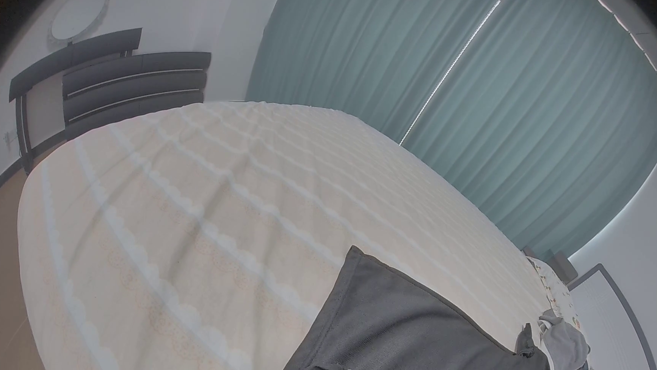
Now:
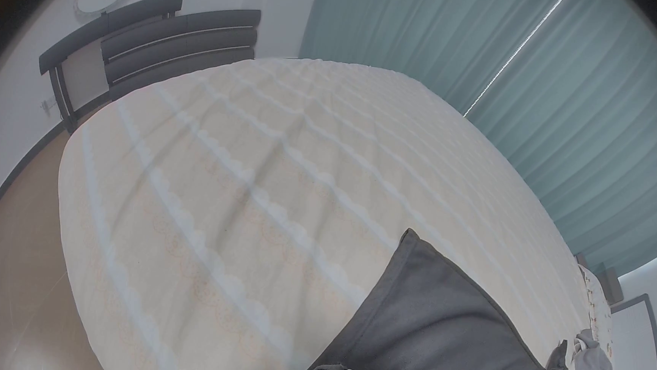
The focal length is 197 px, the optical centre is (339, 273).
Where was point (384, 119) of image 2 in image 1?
[323, 153]
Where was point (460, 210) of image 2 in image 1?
[400, 225]
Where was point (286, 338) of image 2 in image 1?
[245, 360]
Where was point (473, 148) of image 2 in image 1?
[409, 171]
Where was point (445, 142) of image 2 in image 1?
[381, 168]
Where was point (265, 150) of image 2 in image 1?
[213, 187]
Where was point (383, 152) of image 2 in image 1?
[323, 182]
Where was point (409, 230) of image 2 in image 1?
[352, 247]
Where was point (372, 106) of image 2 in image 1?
[311, 142]
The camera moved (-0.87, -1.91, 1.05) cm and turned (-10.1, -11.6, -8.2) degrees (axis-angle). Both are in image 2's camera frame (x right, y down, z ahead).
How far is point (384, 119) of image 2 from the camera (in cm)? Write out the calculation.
Same point in image 1: (323, 153)
Lens distortion: too large to triangulate
Depth by eye: about 35.3 cm
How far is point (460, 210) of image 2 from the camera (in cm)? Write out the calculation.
Same point in image 1: (400, 225)
Lens distortion: too large to triangulate
Depth by eye: about 30.3 cm
